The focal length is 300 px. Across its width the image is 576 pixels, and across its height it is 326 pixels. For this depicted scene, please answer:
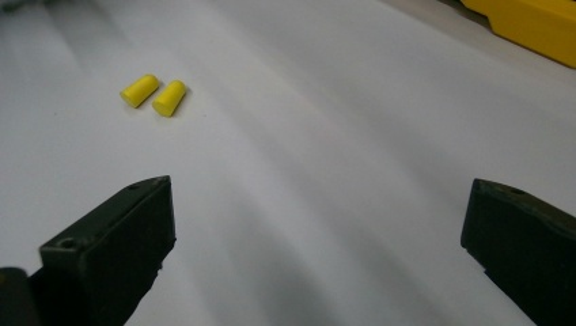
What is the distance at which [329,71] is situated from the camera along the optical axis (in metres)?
0.19

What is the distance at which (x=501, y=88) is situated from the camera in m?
0.17

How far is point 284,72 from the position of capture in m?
0.20

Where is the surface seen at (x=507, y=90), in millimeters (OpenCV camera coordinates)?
(125, -42, 166)

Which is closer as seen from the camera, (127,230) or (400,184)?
(127,230)

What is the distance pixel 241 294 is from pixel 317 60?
0.15 metres

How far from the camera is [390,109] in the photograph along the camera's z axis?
168 millimetres

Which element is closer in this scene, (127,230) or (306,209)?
(127,230)

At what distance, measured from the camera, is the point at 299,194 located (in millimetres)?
147

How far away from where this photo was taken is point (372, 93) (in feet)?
0.58

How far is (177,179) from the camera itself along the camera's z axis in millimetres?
160

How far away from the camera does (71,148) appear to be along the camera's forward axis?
18.1cm

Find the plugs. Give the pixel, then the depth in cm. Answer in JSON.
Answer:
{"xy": [169, 99], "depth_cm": 18.1}

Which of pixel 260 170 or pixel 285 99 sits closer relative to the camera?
pixel 260 170

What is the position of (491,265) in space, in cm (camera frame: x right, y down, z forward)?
(5.5, 2.7, 7.9)

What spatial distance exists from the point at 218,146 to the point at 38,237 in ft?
0.34

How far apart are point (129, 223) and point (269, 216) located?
0.08m

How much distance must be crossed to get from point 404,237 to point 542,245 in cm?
6.7
